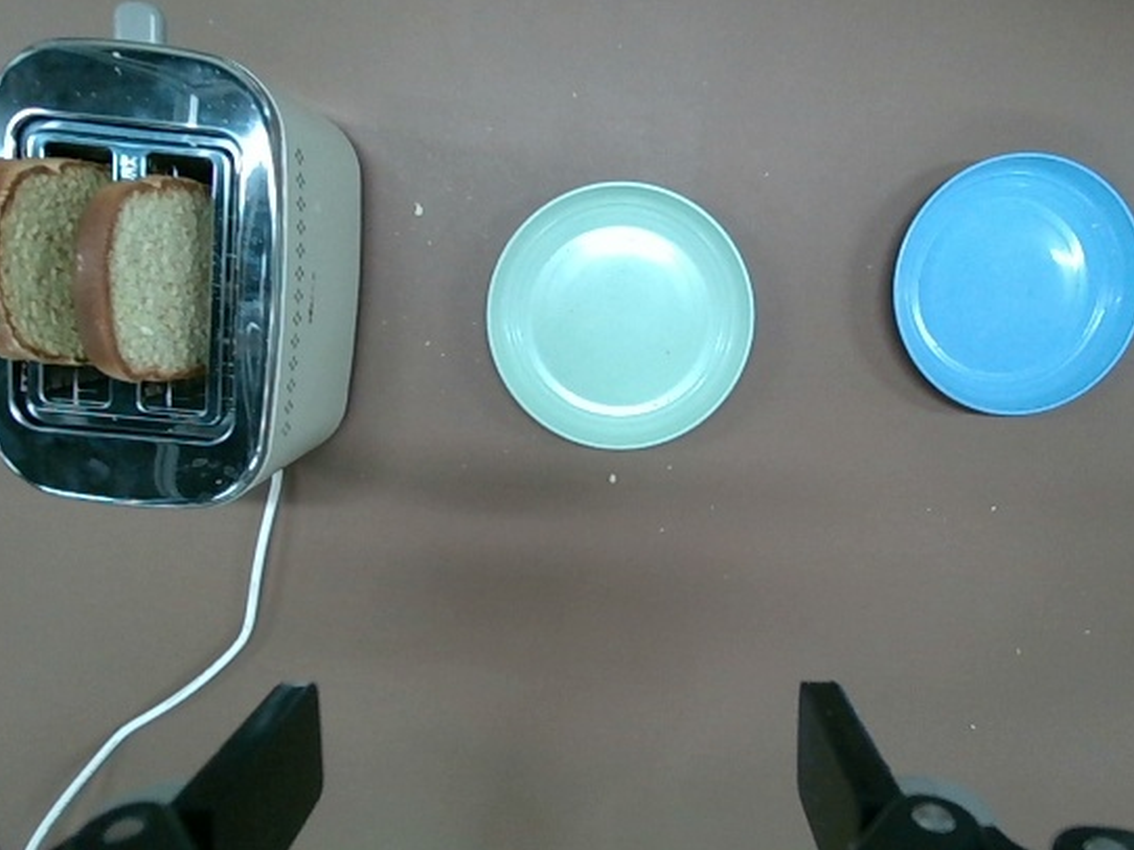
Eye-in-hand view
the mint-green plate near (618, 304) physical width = 200 millimetres
